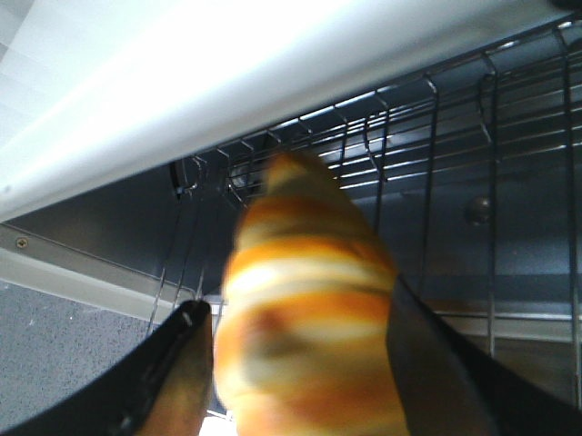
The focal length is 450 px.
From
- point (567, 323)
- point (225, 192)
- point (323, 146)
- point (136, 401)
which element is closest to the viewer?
point (136, 401)

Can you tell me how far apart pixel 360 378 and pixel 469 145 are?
0.150m

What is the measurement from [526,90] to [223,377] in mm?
189

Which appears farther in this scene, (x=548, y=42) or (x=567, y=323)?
(x=548, y=42)

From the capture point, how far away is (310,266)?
139 millimetres

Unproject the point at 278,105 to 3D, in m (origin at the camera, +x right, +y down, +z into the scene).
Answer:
(-0.002, -0.022, 0.096)

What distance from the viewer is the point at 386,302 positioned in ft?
0.434

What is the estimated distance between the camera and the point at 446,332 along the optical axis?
9.0cm

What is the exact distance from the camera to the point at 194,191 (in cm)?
29.8

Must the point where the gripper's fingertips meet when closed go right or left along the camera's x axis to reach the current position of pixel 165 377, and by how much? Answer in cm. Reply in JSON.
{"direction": "left", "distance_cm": 2.5}

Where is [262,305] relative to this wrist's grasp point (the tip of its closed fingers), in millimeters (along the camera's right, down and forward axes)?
(-11, -1, 24)

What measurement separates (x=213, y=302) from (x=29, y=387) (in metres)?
0.384

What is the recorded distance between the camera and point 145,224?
0.279m

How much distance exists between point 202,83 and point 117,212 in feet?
0.612

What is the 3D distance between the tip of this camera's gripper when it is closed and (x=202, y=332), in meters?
0.026

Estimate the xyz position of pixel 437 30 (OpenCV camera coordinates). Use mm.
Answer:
(25, -29, 74)

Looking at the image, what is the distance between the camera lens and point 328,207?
6.34 inches

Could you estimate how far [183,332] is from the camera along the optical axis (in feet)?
0.309

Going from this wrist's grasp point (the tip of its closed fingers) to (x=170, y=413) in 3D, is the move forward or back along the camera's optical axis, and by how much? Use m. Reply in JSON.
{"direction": "back", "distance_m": 0.031}

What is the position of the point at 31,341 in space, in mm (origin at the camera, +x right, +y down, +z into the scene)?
(-334, 175, 587)

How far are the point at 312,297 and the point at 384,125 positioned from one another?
148mm

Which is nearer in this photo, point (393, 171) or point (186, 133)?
point (186, 133)

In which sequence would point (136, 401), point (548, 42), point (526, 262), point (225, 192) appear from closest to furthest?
point (136, 401) → point (526, 262) → point (548, 42) → point (225, 192)

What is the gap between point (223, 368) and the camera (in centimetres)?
14.1

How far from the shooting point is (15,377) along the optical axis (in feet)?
1.889

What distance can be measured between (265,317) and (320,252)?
1.04 inches

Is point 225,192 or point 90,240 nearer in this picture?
point 90,240
